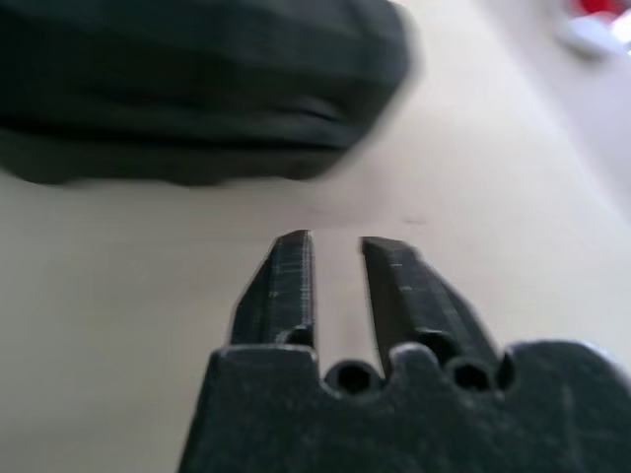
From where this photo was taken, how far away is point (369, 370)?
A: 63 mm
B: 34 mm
A
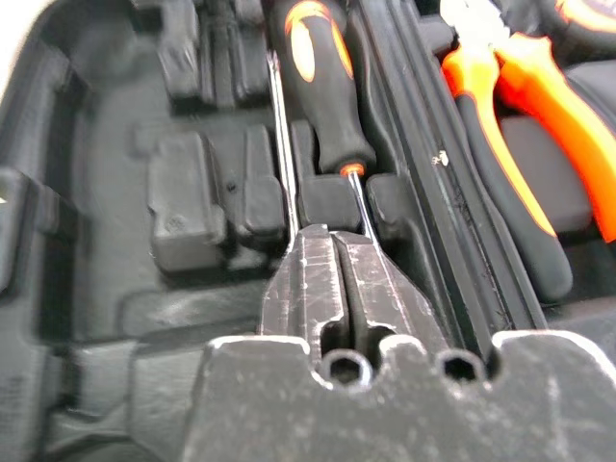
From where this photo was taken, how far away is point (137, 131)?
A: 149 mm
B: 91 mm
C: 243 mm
A
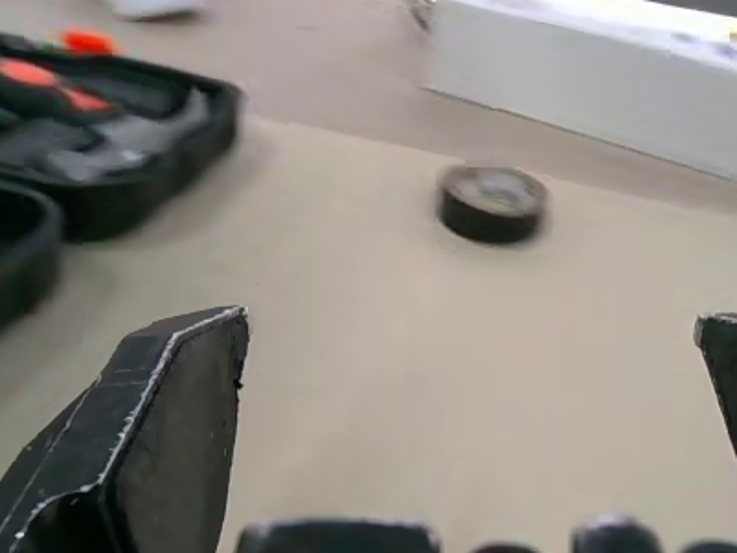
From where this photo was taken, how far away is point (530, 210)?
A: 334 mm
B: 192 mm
A
